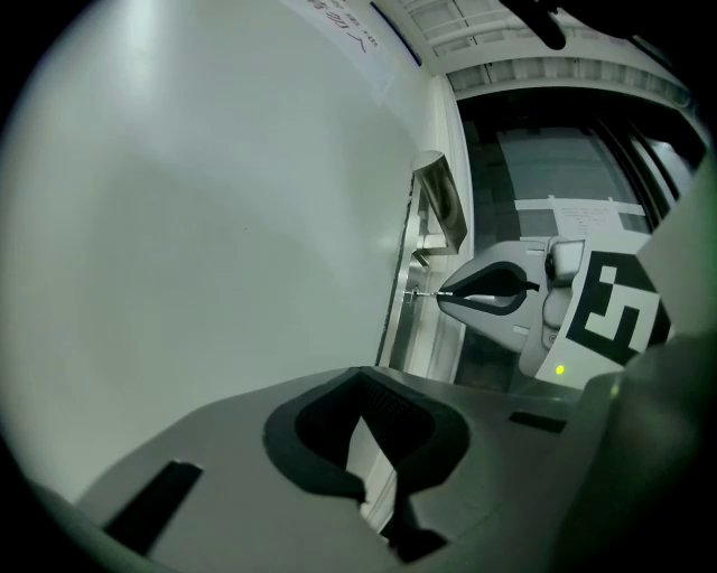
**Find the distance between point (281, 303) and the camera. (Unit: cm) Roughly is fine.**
10 cm, roughly.

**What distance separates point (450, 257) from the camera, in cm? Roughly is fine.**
Its depth is about 26 cm.

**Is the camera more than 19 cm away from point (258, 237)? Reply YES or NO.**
NO

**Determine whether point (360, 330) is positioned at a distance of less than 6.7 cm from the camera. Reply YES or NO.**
NO

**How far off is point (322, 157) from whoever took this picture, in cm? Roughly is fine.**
Depth: 11 cm.

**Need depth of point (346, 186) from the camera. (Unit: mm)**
Maybe 127 mm.

